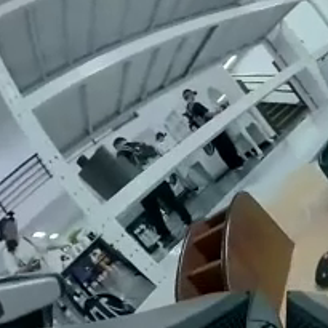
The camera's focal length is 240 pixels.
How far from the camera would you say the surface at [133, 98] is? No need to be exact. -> Roughly 146 centimeters.
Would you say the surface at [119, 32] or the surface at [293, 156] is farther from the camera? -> The surface at [119, 32].
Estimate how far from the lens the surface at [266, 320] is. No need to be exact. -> Roughly 9 centimeters.
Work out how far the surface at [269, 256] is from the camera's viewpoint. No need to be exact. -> Roughly 27 centimeters.
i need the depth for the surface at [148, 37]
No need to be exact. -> Roughly 96 centimeters.
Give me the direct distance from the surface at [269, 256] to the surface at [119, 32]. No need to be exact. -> Roughly 160 centimeters.
